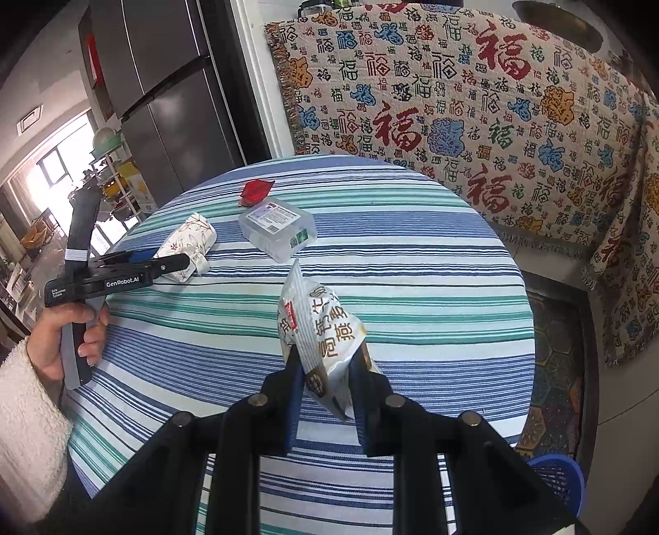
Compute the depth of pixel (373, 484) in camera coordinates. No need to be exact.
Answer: Roughly 13 centimeters
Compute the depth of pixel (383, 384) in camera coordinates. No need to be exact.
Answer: Roughly 9 centimeters
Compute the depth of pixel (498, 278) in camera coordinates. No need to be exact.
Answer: Roughly 23 centimeters
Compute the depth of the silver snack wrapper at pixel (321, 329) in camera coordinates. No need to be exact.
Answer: Roughly 11 centimeters
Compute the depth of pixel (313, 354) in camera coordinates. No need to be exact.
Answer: Roughly 11 centimeters
